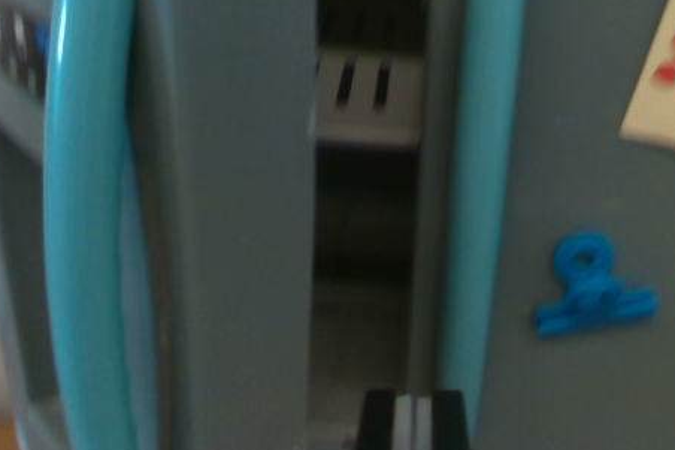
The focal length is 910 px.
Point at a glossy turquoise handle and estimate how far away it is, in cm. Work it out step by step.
Position in the image: (87, 145)
Edge pixels: (43, 184), (119, 183)
Apparent size = √((119 − 43)² + (184 − 183)²) = 76 px
Actual size ≈ 1.8 cm
Depth = focal length × actual size / apparent size = 910 × 1.8 / 76 = 21.6 cm
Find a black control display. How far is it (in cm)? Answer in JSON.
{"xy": [0, 30], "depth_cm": 28.8}
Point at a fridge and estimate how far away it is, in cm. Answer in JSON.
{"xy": [366, 23], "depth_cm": 51.1}
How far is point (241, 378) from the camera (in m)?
0.273
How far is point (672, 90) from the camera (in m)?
0.335
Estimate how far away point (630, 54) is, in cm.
33.1
